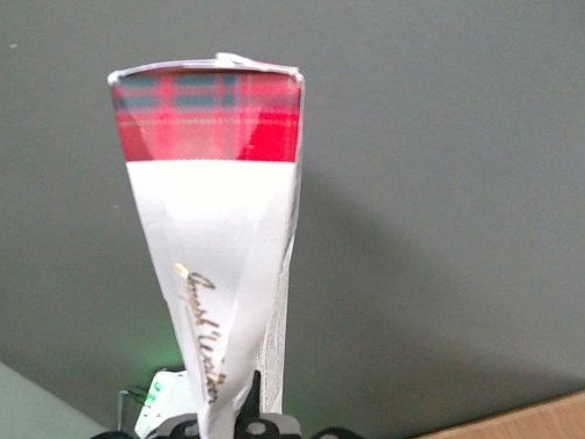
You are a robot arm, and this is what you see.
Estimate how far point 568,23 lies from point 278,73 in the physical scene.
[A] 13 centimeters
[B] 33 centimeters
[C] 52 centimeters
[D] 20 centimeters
[C] 52 centimeters
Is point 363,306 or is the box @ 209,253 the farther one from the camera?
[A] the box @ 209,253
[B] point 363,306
[B] point 363,306
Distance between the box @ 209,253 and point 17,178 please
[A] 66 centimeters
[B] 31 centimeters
[A] 66 centimeters
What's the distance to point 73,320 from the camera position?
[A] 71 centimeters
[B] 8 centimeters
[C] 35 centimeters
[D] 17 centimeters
[A] 71 centimeters
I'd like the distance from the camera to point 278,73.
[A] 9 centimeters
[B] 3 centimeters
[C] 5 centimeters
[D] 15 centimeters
[A] 9 centimeters
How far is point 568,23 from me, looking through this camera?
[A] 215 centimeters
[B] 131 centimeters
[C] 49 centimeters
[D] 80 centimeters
[C] 49 centimeters
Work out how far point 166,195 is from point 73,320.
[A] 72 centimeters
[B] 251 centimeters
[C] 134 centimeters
[A] 72 centimeters
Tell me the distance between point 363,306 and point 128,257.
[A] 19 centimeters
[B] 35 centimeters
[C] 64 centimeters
[B] 35 centimeters
